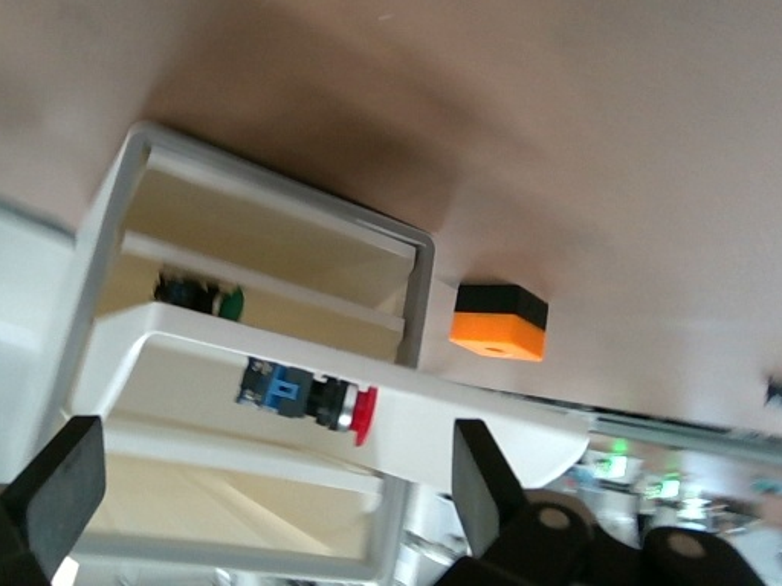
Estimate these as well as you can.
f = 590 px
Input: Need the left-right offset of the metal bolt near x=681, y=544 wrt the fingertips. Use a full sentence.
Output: Relative to the jaws, the side-to-side position of the metal bolt near x=681, y=544 is 71mm right.
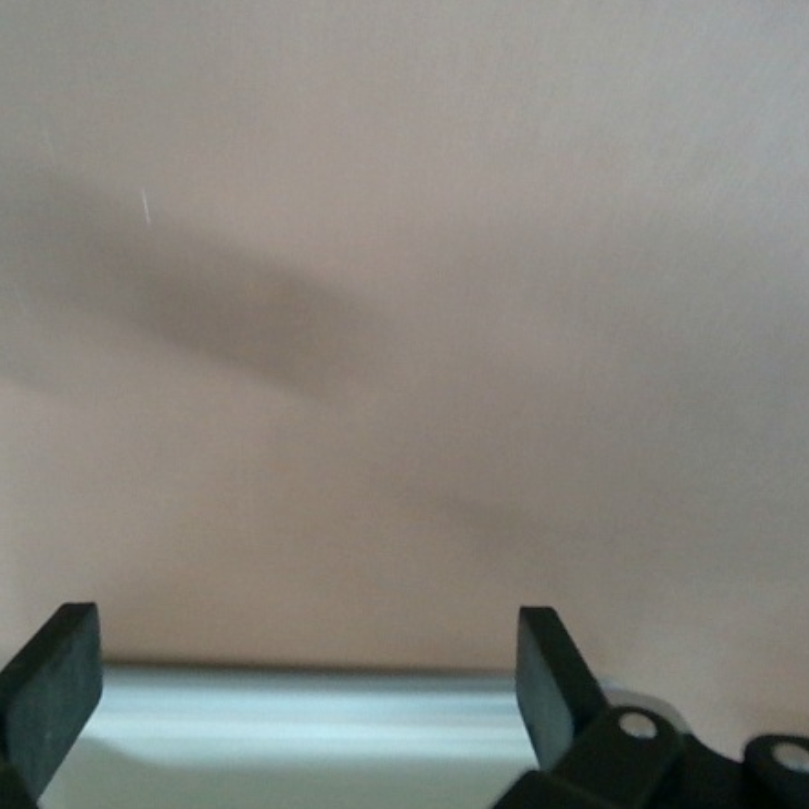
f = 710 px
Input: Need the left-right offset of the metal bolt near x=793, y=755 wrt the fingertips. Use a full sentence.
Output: Relative to the jaws, the side-to-side position of the metal bolt near x=793, y=755 is 71mm right.
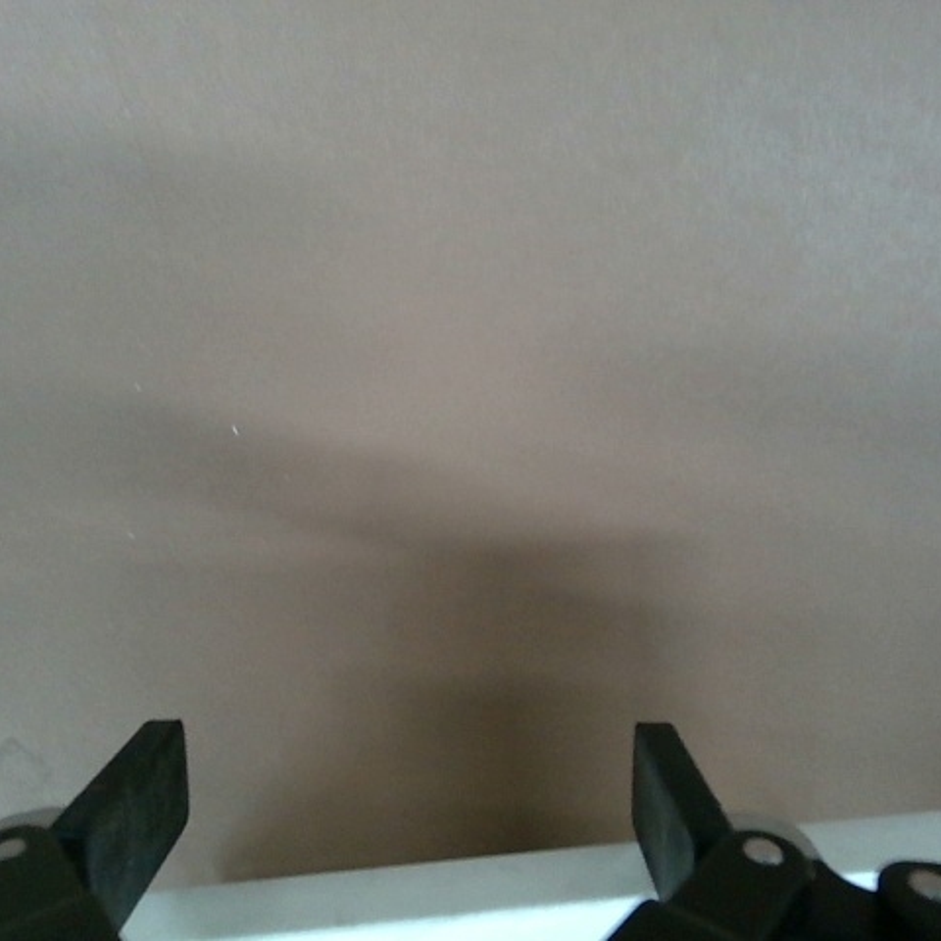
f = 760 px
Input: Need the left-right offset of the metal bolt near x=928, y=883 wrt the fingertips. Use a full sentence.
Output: Relative to the jaws, the side-to-side position of the metal bolt near x=928, y=883 is 71mm right.
